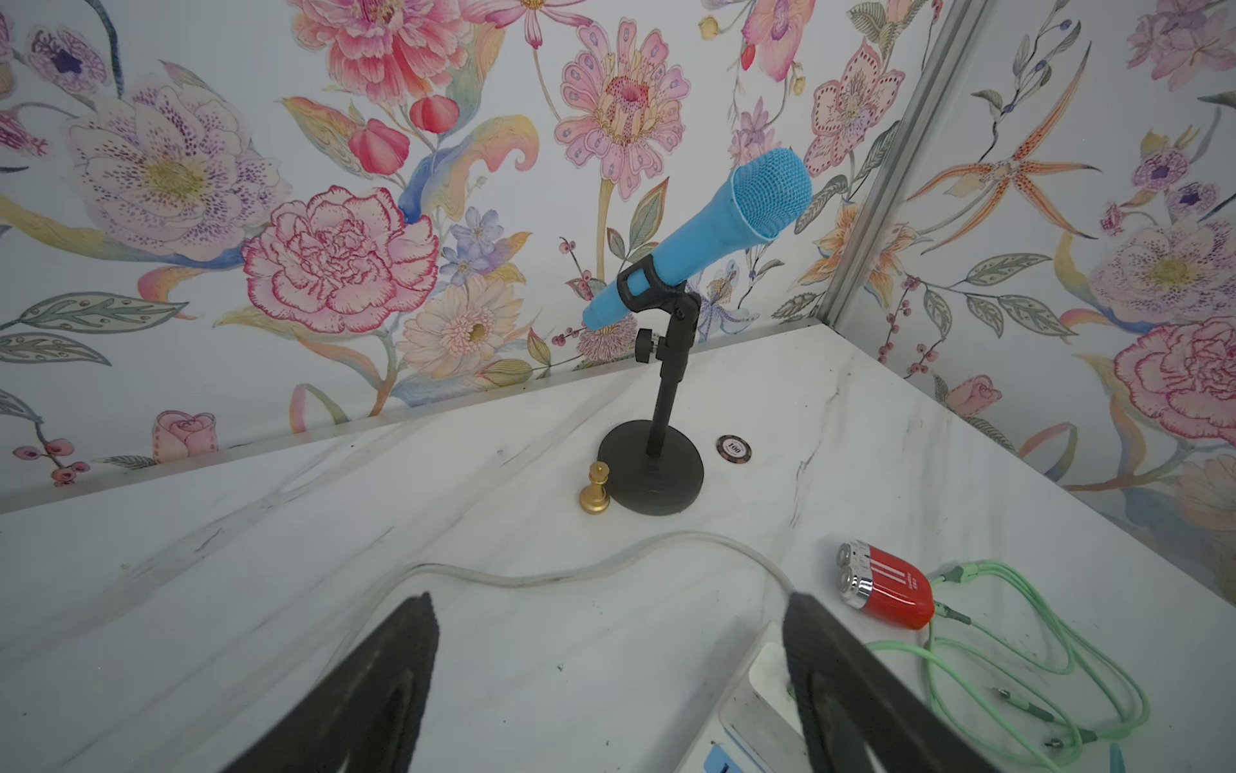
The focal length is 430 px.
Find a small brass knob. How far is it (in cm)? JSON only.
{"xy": [594, 497], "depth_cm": 40.2}
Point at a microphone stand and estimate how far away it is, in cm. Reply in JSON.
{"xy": [649, 455], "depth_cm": 44.0}
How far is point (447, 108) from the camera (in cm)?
36.8
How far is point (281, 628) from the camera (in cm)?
30.3
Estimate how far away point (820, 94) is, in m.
0.550
